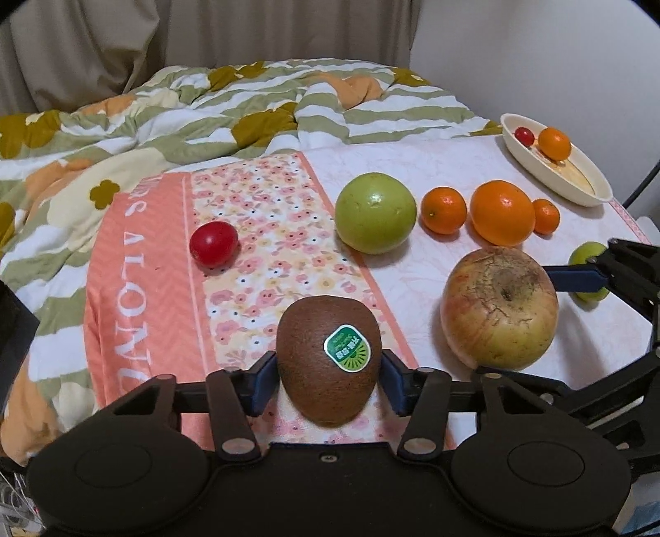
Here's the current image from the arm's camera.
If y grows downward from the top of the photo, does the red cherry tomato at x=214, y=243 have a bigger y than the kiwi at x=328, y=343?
No.
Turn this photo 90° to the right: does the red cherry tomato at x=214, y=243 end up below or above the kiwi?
Above.
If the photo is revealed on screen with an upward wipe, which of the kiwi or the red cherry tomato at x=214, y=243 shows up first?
The kiwi.
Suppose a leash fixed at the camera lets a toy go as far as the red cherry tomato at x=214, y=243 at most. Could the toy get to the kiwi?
Yes.
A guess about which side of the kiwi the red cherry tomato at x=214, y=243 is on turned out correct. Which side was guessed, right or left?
Left.
